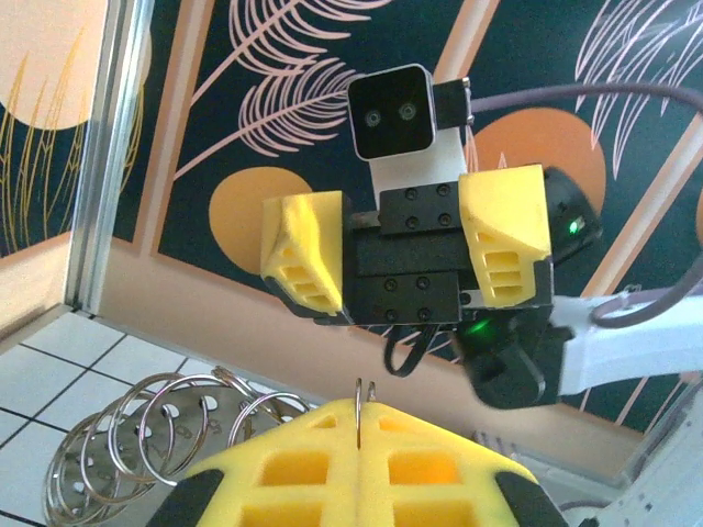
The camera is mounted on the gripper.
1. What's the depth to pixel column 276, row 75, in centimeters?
60.1 cm from the camera.
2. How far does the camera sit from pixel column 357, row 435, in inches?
It's 2.9 in away.
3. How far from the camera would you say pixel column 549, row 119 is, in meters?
0.597 m from the camera.
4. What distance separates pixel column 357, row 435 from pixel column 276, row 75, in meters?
Just about 0.612 m.
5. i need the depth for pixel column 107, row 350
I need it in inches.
24.5 in, roughly.
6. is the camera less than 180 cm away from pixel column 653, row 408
yes
